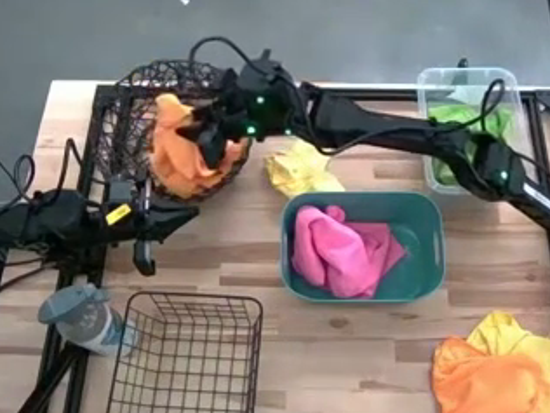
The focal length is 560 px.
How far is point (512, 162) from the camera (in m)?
0.811
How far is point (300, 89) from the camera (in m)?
0.812
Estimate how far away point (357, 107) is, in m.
0.806
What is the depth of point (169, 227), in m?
0.889
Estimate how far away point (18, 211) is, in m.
0.869
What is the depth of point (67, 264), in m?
0.913
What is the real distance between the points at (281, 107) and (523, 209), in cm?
40.7
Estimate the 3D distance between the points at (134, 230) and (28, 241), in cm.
16.0
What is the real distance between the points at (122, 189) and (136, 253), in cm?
9.8
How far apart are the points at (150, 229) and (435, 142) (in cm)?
44.7
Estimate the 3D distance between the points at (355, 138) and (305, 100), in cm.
9.2
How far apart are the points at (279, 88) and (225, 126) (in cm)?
13.7
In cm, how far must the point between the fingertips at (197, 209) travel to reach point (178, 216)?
3.3
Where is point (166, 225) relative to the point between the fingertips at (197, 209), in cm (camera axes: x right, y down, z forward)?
-4.9, 2.5, -0.6
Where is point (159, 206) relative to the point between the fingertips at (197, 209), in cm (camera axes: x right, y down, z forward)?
-5.7, -0.6, -1.5
